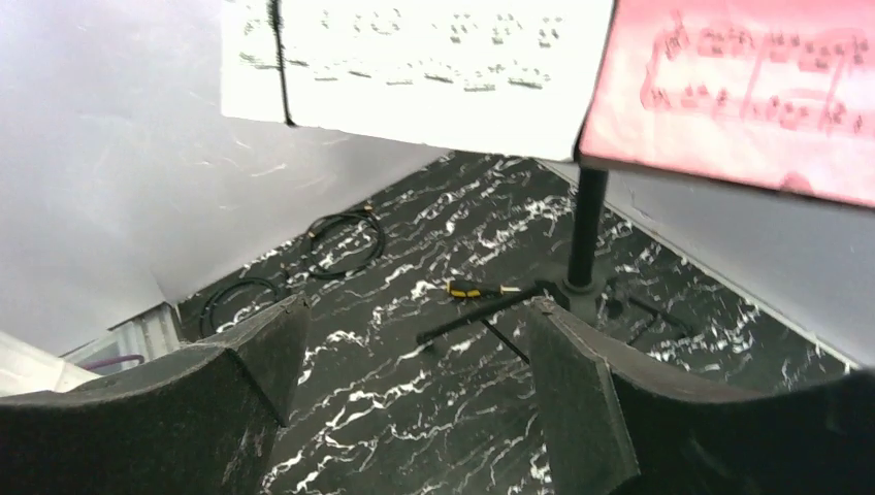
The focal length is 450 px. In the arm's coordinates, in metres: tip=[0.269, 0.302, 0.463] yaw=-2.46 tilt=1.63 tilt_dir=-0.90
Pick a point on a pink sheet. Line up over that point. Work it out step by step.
Pink sheet: pixel (744, 94)
Spot straight below the gripper: below the image
Offset right in the image ≈ 0.123 m
Offset up in the image ≈ 0.056 m
Image right, in the arm's axes = (cos(yaw), sin(yaw)) = (cos(-2.46), sin(-2.46)) = (-0.777, -0.630)
Image up, in the arm's axes = (-sin(yaw), cos(yaw)) = (0.630, -0.777)
Move = offset right × image right + offset up × image up = 0.123 × (-0.777, -0.630) + 0.056 × (0.630, -0.777) = (-0.060, -0.121) m
Goal = tip + move = (0.269, 0.302) + (-0.060, -0.121) = (0.209, 0.181) m
Distance to move = √((-0.060)² + (-0.121)²) = 0.135 m
Lined up to begin with (within 0.02 m)? 0.135 ≥ 0.02, so no
